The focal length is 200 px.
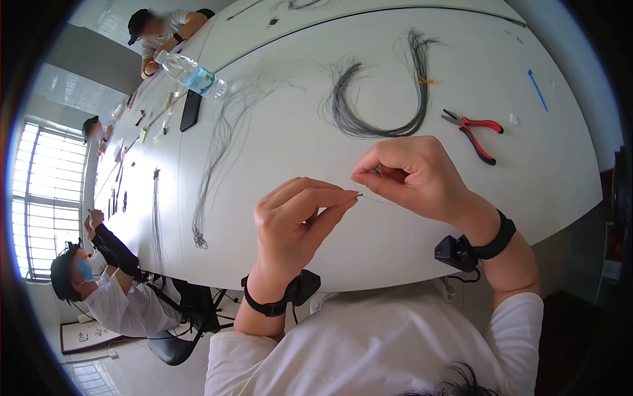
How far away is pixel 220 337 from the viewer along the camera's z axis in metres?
0.235

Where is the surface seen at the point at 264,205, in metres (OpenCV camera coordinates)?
(-0.051, 0.007, 0.177)

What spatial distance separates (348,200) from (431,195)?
0.251ft

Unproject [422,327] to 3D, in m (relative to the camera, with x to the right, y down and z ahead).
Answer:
(0.126, 0.161, 0.189)

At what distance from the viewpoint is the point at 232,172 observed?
15.33 inches

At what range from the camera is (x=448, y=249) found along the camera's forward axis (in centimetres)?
21.2

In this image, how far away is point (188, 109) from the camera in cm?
46.8

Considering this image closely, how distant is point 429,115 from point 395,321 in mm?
315

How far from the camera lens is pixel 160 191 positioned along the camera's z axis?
0.496 metres

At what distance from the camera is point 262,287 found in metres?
0.212

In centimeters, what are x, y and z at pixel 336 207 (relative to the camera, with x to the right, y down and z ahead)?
(1.4, 0.9, 18.5)

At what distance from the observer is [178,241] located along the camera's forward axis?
1.442 feet

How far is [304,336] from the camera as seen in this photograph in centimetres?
21.3

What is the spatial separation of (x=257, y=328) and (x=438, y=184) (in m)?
0.313

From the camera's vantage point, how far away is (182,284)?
820 mm
